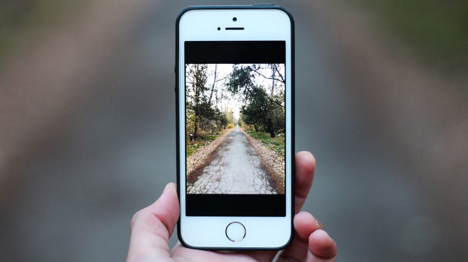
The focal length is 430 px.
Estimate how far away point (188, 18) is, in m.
0.221
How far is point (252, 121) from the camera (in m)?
0.225
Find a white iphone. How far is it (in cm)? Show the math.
Location: (234, 127)
Endpoints: (234, 7), (236, 249)
Apparent span = sqrt((236 - 234)**2 + (249 - 7)**2) = 242 px
Actual span ~ 12.5 cm
Distance from the camera = focal length * actual span / apparent span = 430 * 12.5 / 242 = 22.2 cm
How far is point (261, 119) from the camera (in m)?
0.222
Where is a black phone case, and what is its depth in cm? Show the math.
Location: (178, 112)
Endpoints: (227, 6), (231, 248)
Apparent span = sqrt((231 - 227)**2 + (248 - 6)**2) = 242 px
Actual span ~ 12.4 cm
Distance from the camera = focal length * actual span / apparent span = 430 * 12.4 / 242 = 22.0 cm
